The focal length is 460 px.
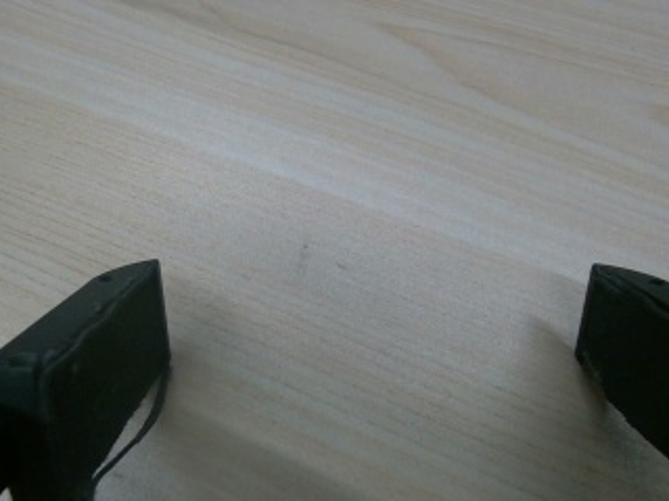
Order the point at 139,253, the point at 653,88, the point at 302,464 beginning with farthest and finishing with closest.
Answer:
the point at 653,88 → the point at 139,253 → the point at 302,464

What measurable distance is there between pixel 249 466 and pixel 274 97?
10.0 cm

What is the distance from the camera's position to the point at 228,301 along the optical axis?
107mm

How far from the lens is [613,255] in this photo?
0.369 feet

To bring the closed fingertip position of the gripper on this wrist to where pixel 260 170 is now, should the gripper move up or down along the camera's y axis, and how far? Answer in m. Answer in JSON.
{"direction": "up", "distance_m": 0.028}

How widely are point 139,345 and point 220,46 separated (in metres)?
0.109

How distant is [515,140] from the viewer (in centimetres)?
12.9

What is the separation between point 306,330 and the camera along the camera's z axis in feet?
0.339

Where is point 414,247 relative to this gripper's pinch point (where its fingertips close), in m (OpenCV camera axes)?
(0.012, -0.007, 0.001)

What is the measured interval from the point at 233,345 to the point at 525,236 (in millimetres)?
76

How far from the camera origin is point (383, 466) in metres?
0.091

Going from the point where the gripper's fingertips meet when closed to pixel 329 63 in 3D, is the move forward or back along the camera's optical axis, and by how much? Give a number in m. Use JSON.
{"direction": "forward", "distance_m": 0.030}

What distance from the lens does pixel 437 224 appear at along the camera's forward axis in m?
0.116

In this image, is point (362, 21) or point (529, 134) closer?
point (529, 134)

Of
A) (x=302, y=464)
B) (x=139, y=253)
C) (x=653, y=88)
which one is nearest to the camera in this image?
(x=302, y=464)

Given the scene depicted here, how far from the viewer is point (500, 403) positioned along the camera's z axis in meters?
0.096

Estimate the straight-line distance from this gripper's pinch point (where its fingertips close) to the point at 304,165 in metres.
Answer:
0.036

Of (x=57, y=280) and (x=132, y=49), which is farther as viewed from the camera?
(x=132, y=49)

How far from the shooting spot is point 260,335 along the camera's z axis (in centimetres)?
10.3

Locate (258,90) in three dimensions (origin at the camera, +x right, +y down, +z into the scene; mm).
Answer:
(-23, -49, 137)

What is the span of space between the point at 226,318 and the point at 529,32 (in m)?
0.134

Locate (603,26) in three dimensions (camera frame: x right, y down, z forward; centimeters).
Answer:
(9.0, -7.6, 15.2)

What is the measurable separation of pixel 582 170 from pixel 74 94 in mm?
149

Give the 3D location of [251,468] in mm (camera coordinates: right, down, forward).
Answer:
(-16, 44, 90)

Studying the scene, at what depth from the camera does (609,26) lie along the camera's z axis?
0.498 ft

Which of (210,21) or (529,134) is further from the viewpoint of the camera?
(210,21)

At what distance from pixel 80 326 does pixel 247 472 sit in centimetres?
4.8
